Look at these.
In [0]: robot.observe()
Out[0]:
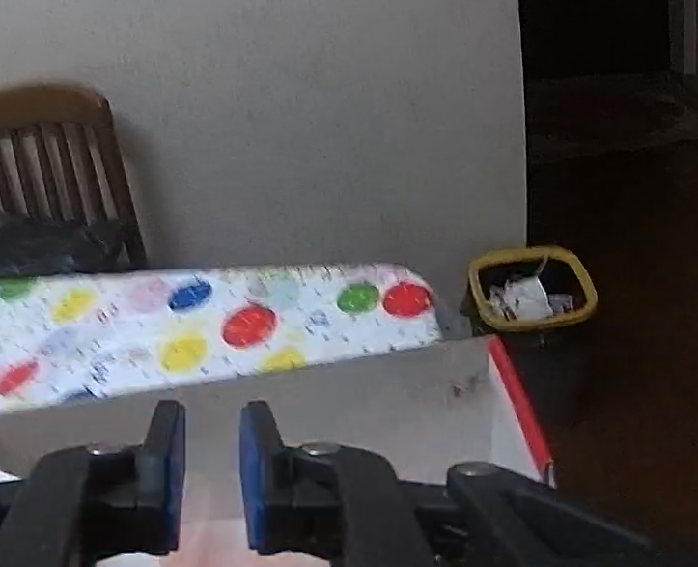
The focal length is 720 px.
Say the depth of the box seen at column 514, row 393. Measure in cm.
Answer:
33 centimetres from the camera.
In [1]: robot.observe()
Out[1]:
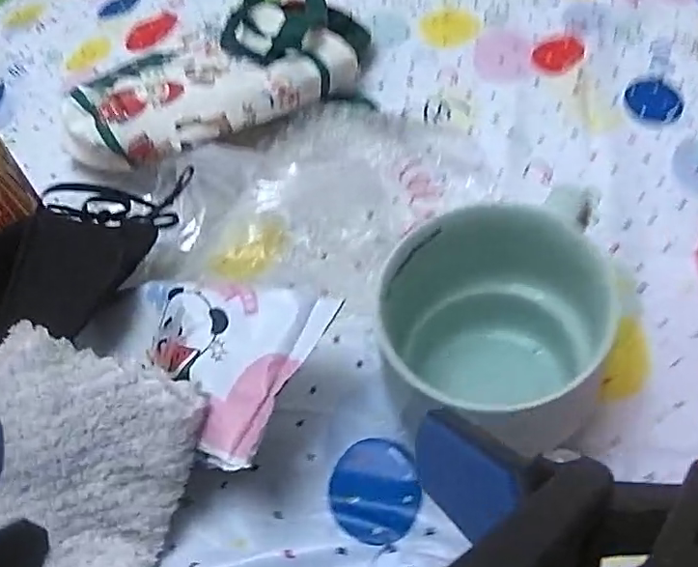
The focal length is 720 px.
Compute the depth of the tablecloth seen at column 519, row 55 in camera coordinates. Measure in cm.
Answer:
The depth is 45 centimetres.
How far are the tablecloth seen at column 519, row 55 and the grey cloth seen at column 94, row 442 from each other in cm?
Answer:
35 centimetres or so.
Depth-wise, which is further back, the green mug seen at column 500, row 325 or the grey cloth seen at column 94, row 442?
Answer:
The green mug, by depth.
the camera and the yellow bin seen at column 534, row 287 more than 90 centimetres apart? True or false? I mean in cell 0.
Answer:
True.
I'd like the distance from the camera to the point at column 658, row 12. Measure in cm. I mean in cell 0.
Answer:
274 centimetres, roughly.
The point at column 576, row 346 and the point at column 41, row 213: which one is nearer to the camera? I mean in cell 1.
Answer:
That would be the point at column 576, row 346.
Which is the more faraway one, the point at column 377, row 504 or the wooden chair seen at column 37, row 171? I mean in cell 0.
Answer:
It would be the wooden chair seen at column 37, row 171.
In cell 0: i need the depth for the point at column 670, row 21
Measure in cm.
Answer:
I'd estimate 274 centimetres.
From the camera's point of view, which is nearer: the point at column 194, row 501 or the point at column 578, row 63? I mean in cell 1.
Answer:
The point at column 194, row 501, by the look of it.
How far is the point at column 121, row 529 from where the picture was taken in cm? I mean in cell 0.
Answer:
9 centimetres or so.
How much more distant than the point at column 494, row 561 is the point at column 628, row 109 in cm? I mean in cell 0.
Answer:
I'd say 256 centimetres.
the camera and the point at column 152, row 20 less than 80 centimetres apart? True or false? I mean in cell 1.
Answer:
True.
